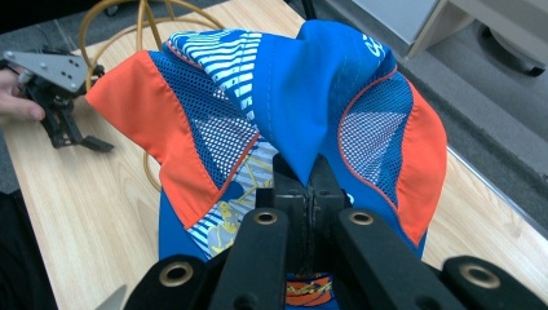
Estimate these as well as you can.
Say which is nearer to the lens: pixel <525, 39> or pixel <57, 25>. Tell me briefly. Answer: Closer: pixel <525, 39>
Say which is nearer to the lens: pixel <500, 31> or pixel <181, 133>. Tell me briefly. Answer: Closer: pixel <181, 133>
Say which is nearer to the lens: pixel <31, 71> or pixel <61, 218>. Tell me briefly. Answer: Closer: pixel <31, 71>
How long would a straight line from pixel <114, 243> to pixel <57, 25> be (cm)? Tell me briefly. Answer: Approximately 157.4 cm.
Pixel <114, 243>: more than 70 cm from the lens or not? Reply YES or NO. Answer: NO
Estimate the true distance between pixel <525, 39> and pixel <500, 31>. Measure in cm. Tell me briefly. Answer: Roughly 9.1 cm in a straight line.
